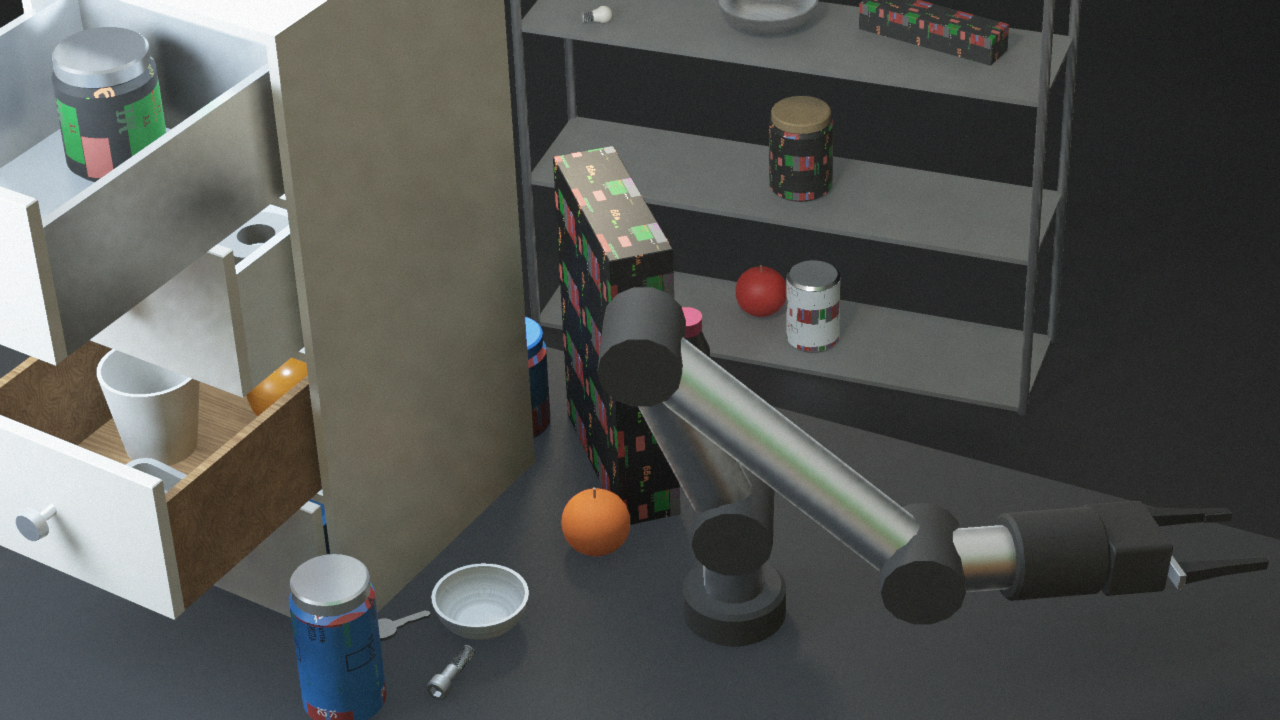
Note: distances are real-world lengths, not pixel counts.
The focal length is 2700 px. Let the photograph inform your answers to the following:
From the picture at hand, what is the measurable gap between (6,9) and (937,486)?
2578 mm

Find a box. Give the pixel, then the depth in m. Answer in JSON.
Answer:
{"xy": [592, 275], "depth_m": 2.301}

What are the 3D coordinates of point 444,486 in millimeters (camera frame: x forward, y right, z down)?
(2343, -170, 110)

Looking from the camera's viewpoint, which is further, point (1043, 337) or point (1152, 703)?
point (1043, 337)

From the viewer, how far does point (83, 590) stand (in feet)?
7.69

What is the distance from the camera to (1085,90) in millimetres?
4331

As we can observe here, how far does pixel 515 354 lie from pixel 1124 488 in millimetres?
1349

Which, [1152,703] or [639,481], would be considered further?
[639,481]

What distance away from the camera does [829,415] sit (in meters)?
3.65

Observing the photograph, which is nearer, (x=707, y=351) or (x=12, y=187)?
(x=12, y=187)

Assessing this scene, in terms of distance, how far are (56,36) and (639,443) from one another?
2.002 feet

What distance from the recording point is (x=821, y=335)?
3734 millimetres

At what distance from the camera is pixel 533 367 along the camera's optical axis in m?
2.45

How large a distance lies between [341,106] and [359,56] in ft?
0.13

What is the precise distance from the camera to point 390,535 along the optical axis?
7.509ft

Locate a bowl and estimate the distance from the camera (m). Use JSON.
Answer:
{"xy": [480, 600], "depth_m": 2.307}

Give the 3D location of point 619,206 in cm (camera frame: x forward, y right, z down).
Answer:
(229.5, -1.7, -13.0)

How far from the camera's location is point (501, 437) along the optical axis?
2405 mm

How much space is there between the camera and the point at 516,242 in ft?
7.63
